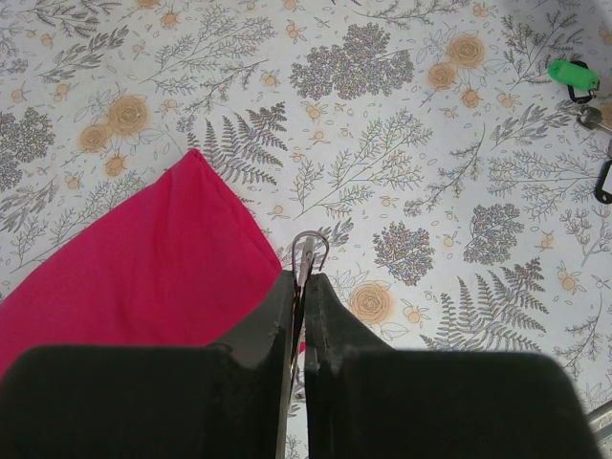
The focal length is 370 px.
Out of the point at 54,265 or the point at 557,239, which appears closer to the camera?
the point at 54,265

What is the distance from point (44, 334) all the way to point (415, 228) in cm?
35.3

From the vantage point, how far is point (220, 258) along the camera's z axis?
34.4 cm

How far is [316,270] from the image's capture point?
1.174 feet

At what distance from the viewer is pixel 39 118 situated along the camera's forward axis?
38.3 centimetres

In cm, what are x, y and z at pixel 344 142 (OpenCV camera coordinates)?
(3.7, -9.4, 38.0)

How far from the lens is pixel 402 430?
2.9cm

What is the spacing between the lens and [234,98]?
387 mm

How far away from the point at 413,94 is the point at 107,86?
0.32 metres

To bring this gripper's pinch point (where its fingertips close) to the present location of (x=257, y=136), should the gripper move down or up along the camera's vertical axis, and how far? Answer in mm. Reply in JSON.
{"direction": "up", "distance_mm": 120}

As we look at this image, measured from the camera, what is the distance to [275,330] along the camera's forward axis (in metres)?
0.09

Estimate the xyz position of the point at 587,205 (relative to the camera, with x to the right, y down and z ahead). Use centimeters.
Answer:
(28.1, -3.0, 37.0)

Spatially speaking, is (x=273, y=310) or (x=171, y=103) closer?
(x=273, y=310)

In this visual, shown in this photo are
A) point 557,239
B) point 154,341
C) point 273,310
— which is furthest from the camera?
point 557,239

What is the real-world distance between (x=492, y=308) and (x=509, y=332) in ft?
0.09

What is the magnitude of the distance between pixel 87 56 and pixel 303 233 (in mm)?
303

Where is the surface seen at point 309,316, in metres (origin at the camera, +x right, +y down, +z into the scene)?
(0.000, 0.021, 0.097)

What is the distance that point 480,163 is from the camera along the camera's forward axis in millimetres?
376

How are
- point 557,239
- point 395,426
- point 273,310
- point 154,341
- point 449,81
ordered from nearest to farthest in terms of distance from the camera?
point 395,426 < point 273,310 < point 154,341 < point 557,239 < point 449,81

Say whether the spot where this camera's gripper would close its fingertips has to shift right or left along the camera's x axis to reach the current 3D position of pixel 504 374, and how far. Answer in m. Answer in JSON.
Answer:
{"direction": "right", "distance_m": 0.021}

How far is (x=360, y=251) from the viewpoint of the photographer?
0.36 m

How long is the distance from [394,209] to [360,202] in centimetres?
3.4

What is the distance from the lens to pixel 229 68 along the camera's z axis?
15.46 inches

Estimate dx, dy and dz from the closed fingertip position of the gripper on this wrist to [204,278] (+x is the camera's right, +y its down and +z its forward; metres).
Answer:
(-0.092, 0.022, 0.193)

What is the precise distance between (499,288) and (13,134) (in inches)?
20.26

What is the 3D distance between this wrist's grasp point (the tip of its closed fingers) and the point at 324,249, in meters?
0.21

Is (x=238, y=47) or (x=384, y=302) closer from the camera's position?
(x=384, y=302)
